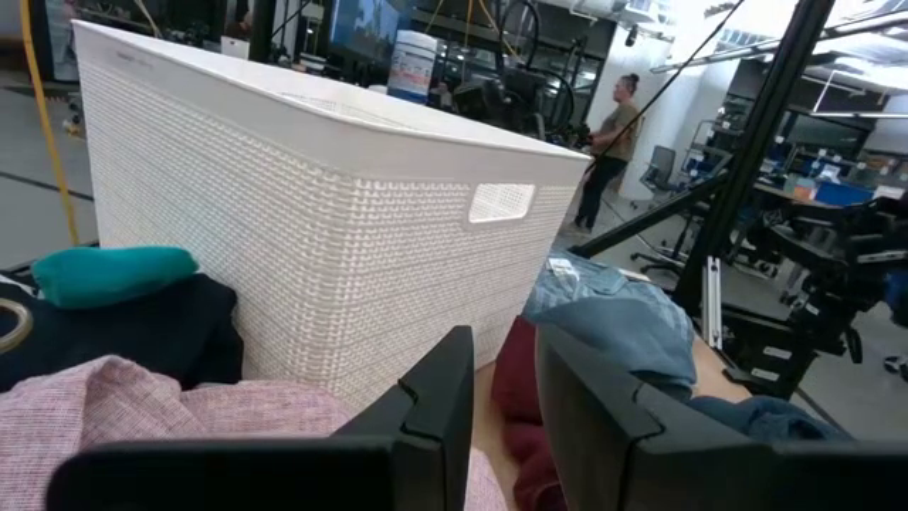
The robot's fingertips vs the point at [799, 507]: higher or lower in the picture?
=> higher
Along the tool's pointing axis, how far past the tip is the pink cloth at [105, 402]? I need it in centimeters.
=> around 4.5 centimeters
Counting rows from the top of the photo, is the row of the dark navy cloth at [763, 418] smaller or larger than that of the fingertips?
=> larger
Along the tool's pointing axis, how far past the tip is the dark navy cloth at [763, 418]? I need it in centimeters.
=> around 18.3 centimeters
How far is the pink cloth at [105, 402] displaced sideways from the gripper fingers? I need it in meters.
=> 0.142 meters left
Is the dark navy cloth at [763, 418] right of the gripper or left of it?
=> right
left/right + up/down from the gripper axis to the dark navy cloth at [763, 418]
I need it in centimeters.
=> 21.7 centimeters right / 17.1 centimeters down
